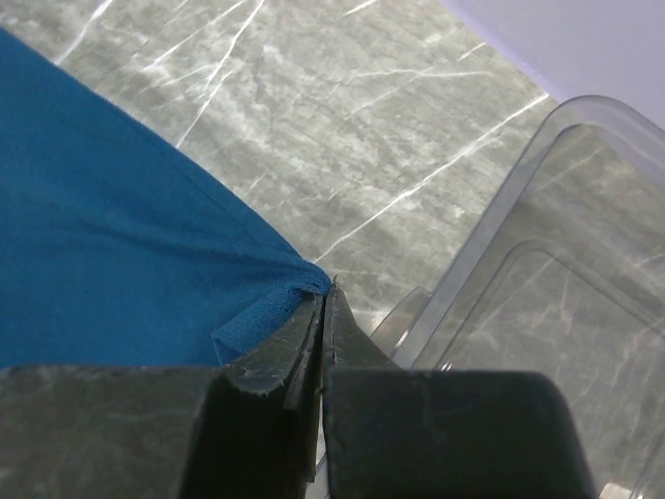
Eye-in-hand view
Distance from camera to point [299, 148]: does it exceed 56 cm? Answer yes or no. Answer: No.
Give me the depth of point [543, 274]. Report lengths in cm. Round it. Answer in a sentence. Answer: I'd say 32 cm.
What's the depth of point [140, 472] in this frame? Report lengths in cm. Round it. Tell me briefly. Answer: 3 cm or so.
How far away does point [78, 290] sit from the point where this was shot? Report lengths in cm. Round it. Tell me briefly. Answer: Somewhere near 30 cm.
